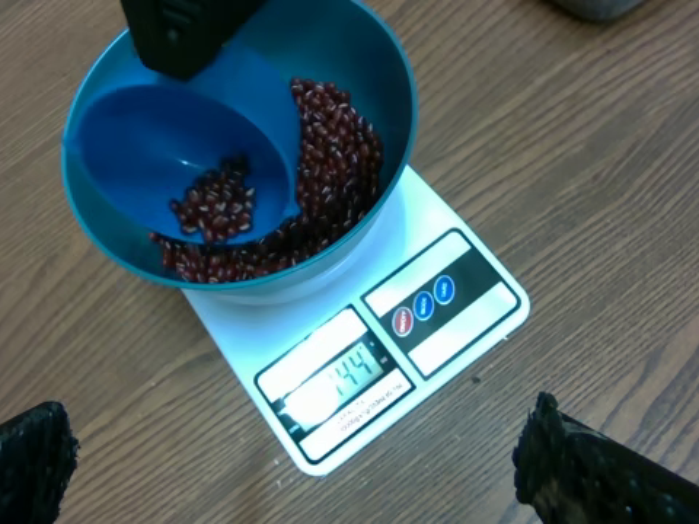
Which way to the white scale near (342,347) from the tool tip, left or right?
right
Would you say the bowl near (326,41) is left or right of the gripper?
right
Robot self-check: advance 6.8 centimetres in gripper direction; still short of the white scale? (yes/no)
yes
Where does the bowl near (326,41) lie vertically with respect to the gripper's line of approach, according to the wrist camera? Roughly is fine.
up 7 centimetres
Determine if the end effector, advanced 7.1 centimetres along its pointing direction, would still be short of the blue scoop. (yes/no)
yes
